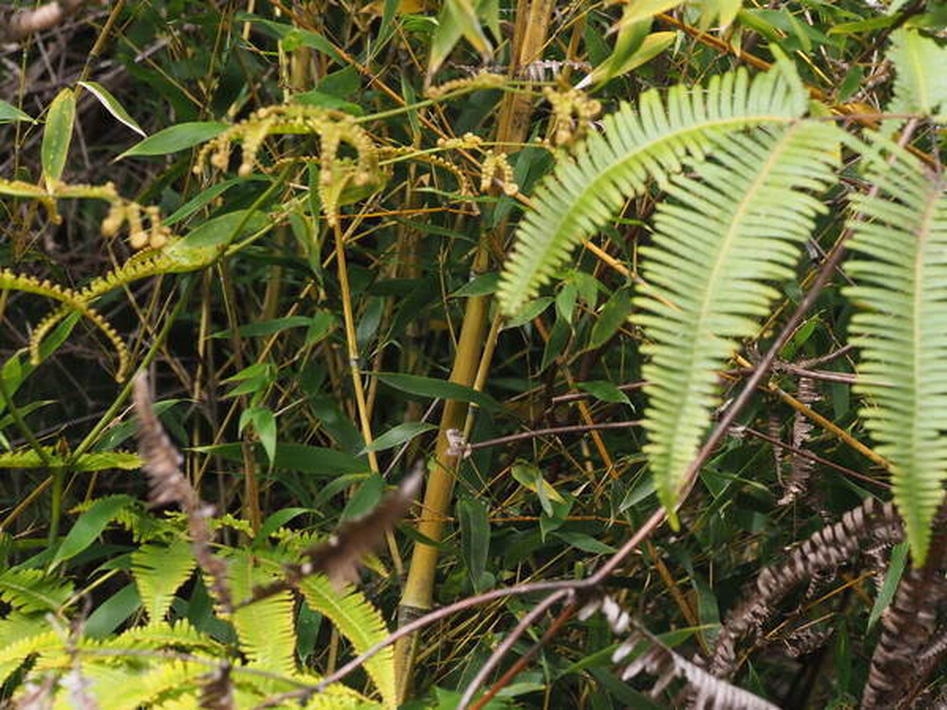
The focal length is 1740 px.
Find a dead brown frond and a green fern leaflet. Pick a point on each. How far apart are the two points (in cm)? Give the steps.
Dead brown frond: at (177, 491), depth ≈ 87.1 cm
Green fern leaflet: at (720, 273), depth ≈ 84.7 cm
Difference in the image plane ≈ 28.9 cm
Depth difference = 87.1 − 84.7 = 2.4 cm
Total distance = √(difference in the image plane² + depth difference²) = √(28.9² + 2.4²) = 29.0 cm
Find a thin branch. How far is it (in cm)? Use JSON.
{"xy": [553, 433], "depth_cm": 117.8}
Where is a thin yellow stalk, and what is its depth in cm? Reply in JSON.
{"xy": [359, 374], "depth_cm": 118.3}
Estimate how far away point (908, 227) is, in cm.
85.9
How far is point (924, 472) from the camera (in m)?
0.813
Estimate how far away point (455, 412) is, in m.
1.208
